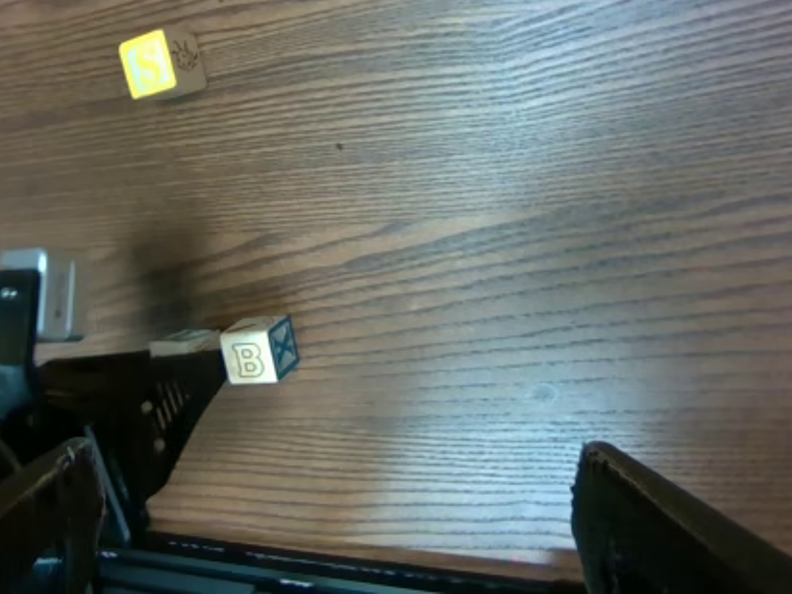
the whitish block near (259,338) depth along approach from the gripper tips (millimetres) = 210
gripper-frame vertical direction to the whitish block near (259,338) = down
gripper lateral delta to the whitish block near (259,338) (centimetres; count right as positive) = -4.1
